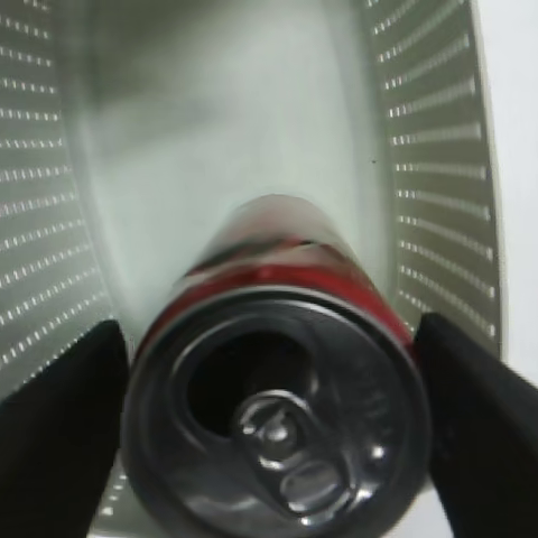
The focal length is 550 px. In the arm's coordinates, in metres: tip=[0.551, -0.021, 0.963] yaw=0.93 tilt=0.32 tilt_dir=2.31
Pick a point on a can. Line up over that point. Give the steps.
Can: at (276, 417)
Going straight down, the gripper lands at: (271, 364)
Gap right in the image ~ -0.001 m
Gap up in the image ~ 0.000 m
Image right, in the arm's axes = (cos(yaw), sin(yaw)) = (cos(0.93), sin(0.93)) = (0.598, 0.802)
Image up, in the arm's axes = (-sin(yaw), cos(yaw)) = (-0.802, 0.598)
Move = gap right * image right + gap up * image up = -0.001 * (0.598, 0.802) + 0.000 * (-0.802, 0.598) = (-0.001, -0.001) m
Goal = tip + move = (0.551, -0.021) + (-0.001, -0.001) = (0.550, -0.022) m
Distance to move = sqrt((-0.001)**2 + (-0.001)**2) = 0.001 m
Lined up before the move (within 0.02 m)? 0.001 < 0.02, so yes
